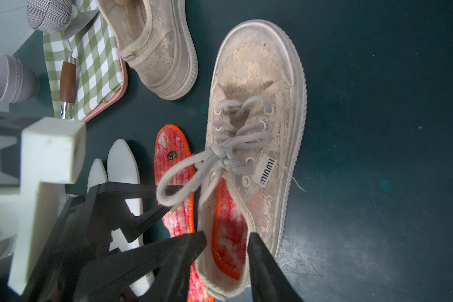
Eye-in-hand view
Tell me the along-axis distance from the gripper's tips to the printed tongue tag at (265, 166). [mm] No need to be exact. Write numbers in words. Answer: Sixty-four millimetres.
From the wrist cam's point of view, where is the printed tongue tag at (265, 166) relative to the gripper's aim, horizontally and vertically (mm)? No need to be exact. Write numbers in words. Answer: Forty-five millimetres right, nine millimetres up.
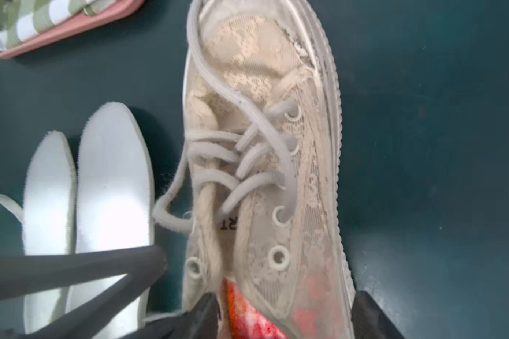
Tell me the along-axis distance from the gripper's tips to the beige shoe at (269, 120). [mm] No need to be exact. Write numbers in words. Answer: Forty-eight millimetres.
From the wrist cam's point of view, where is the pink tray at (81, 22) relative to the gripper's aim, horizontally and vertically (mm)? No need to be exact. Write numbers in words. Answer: One hundred seventy-six millimetres left, ninety-nine millimetres up.
